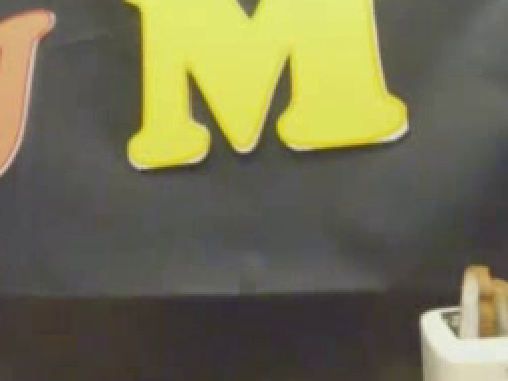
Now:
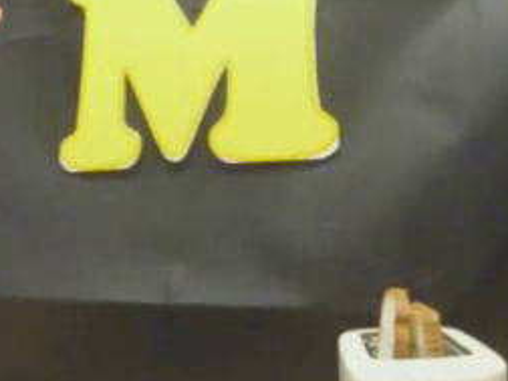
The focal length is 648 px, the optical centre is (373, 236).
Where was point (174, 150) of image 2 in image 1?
[243, 141]
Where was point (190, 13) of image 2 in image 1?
[247, 4]
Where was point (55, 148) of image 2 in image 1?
[122, 147]
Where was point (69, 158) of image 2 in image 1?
[138, 156]
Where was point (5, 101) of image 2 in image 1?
[66, 105]
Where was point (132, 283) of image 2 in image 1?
[211, 276]
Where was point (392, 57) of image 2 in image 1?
[454, 36]
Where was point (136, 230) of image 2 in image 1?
[210, 224]
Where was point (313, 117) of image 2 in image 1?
[380, 101]
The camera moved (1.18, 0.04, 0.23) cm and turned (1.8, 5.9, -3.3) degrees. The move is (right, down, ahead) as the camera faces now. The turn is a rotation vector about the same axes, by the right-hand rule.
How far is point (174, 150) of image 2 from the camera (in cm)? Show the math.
Match in image 1: (243, 141)
Lens distortion: too large to triangulate
Depth: about 72.2 cm
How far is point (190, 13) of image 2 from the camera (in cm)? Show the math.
Match in image 1: (247, 4)
Lens distortion: too large to triangulate
Depth: about 73.3 cm
